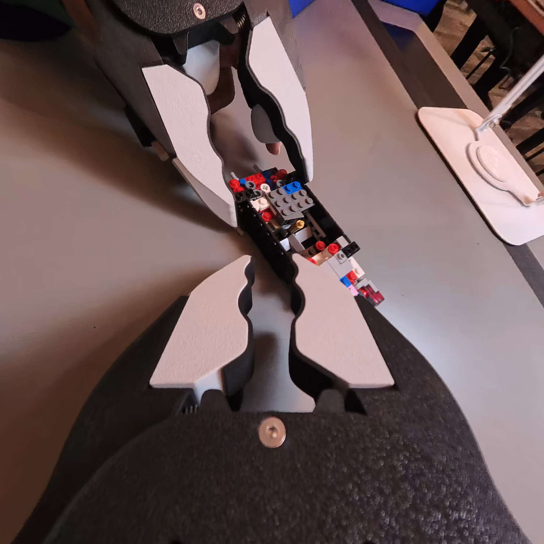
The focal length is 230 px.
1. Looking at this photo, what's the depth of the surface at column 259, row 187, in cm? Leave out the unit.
17.9
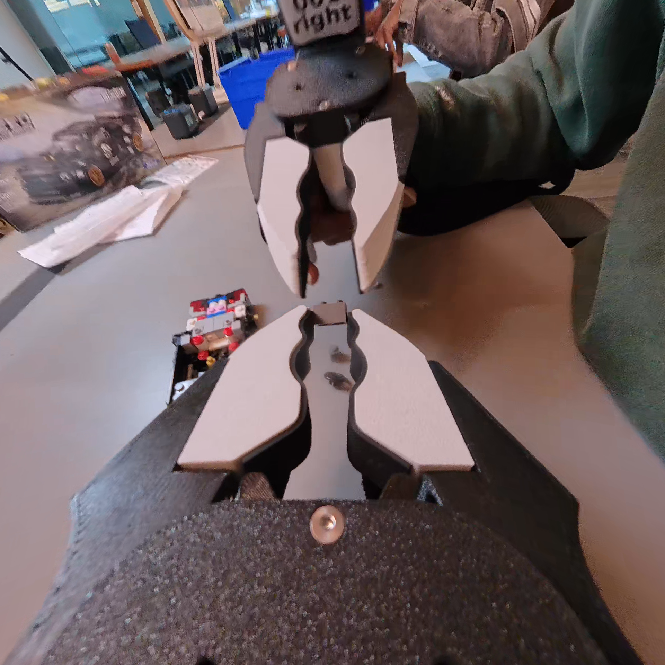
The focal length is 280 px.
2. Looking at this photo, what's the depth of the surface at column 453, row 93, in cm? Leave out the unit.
25.2
